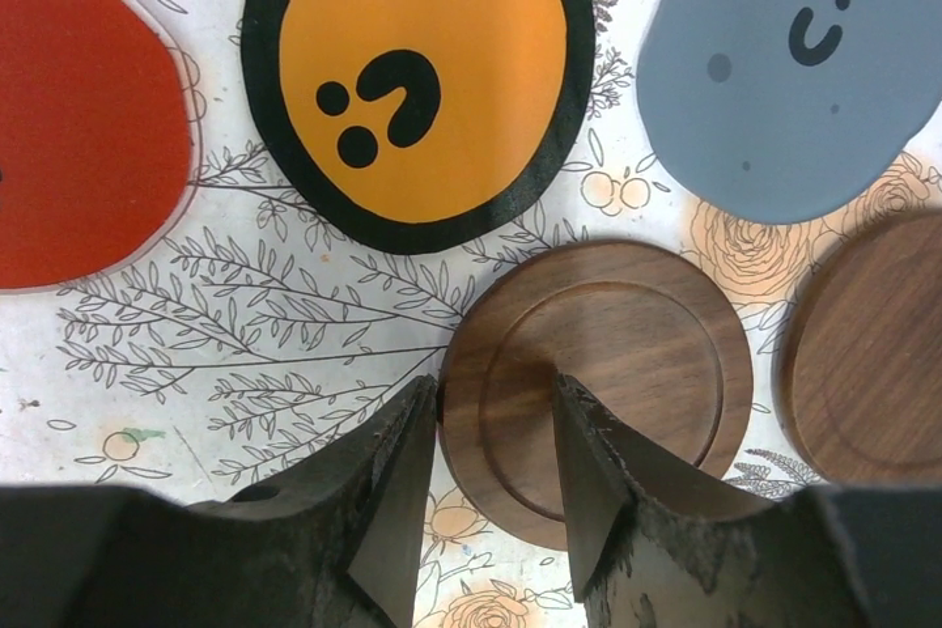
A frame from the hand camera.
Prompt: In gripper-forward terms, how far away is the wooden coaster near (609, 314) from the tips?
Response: 0.017 m.

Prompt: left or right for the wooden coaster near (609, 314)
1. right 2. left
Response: 1

